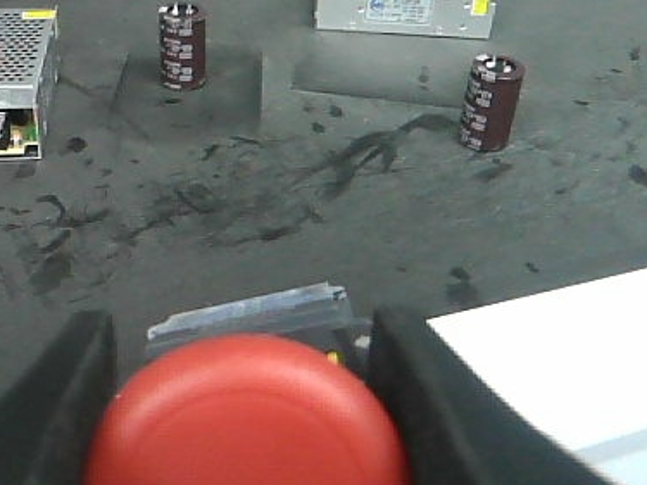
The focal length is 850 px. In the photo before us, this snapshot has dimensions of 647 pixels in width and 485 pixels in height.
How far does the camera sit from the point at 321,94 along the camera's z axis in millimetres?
554

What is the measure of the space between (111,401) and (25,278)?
31.8 cm

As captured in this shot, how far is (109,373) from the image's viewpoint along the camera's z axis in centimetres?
10.4

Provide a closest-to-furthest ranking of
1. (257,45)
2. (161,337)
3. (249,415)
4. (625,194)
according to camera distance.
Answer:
(249,415)
(161,337)
(625,194)
(257,45)

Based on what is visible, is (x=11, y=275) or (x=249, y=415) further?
(x=11, y=275)

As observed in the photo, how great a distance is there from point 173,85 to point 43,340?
230mm

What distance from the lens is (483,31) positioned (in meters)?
0.63

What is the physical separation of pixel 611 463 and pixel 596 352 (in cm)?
4.2

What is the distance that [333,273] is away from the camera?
0.42 m

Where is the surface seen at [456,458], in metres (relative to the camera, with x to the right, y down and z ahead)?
(0.012, 0.020, 0.085)

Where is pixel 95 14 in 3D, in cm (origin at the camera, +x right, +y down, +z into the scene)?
(-17.3, -17.3, 62.7)

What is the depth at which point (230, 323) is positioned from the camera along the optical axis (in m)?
0.31

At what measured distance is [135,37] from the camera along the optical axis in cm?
60.2

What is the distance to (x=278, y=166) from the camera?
1.589 feet

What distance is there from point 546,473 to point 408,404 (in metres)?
0.02

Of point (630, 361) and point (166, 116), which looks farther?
point (166, 116)

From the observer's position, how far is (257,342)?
4.04 inches

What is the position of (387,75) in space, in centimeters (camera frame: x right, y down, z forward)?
(4.4, -11.5, 58.3)

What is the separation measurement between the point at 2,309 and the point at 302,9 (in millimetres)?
375

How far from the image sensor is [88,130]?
1.637 feet

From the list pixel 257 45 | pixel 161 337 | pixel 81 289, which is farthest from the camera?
pixel 257 45

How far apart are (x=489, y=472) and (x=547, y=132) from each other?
18.85 inches

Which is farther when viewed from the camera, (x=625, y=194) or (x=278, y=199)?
(x=625, y=194)
